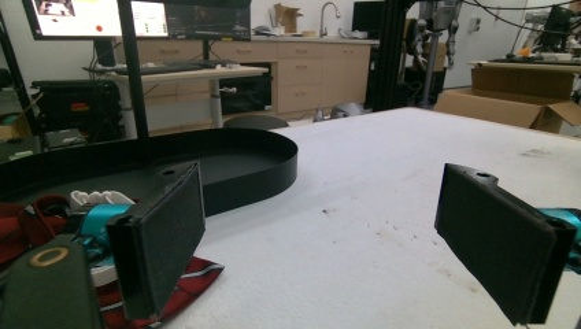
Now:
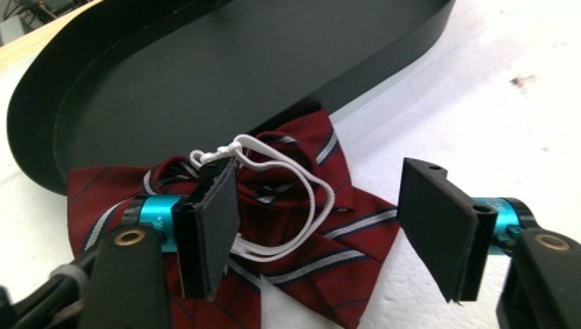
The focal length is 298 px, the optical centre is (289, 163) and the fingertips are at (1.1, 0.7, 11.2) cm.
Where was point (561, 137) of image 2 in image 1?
[345, 237]
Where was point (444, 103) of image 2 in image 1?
[277, 218]
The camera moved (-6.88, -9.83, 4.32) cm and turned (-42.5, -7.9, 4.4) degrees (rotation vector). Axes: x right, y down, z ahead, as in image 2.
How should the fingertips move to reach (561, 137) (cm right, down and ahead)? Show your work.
Same point in image 1: (345, 237)
Lens distortion: small
Corrected for the turn = (345, 237) rotated by (42.5, 7.9, -4.4) degrees = (397, -9)
Disparity in x = 397 - 561 = -164 px
Pixels from centre = 397 - 289 = 108 px
Depth = (focal length * move right - pixels from centre * move ahead) / disparity = (298 * (-6.88) - 108 * 4.32) / (-164) = (-2050.24 - 466.56) / (-164) = -2516.8 / (-164) = 15.3 cm
Right of the camera ~ 14.1 cm
Down from the camera ~ -1.4 cm
Offset = (right, down, depth) - fingertips = (14.1, -1.4, 15.3) - (1.1, 0.7, 11.2) = (13.0, -2.1, 4.1) cm
Is that point where the fingertips would close? no
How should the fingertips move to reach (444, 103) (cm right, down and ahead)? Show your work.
Same point in image 1: (277, 218)
Lens distortion: small
Corrected for the turn = (277, 218) rotated by (42.5, 7.9, -4.4) degrees = (317, -25)
Disparity in y = -25 - 103 = -128 px
Pixels from centre = -25 - 163 = -188 px
Depth = (focal length * move down - pixels from centre * move ahead) / disparity = (298 * (-9.83) - (-188) * 4.32) / (-128) = (-2929.34 - (-812.16)) / (-128) = -2117.18 / (-128) = 16.5 cm
Right of the camera = (x - centre x) * depth / focal length = (444 - 289) * 16.5 / 298 = 8.6 cm
Down from the camera = (y - centre y) * depth / focal length = (103 - 163) * 16.5 / 298 = -3.3 cm
Offset = (right, down, depth) - fingertips = (8.6, -3.3, 16.5) - (1.1, 0.7, 11.2) = (7.5, -4.0, 5.3) cm
Is that point where the fingertips would close? no
